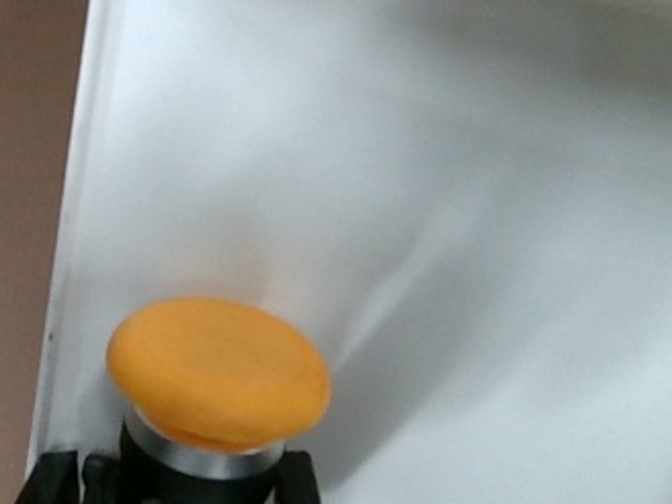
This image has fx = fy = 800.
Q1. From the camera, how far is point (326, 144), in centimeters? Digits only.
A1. 14.7

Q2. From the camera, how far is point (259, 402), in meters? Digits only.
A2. 0.129

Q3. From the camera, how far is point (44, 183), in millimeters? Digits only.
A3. 354

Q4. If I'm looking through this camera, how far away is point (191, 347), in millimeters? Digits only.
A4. 135

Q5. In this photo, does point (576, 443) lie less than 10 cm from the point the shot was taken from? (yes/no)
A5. no

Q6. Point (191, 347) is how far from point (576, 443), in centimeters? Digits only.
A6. 9.0

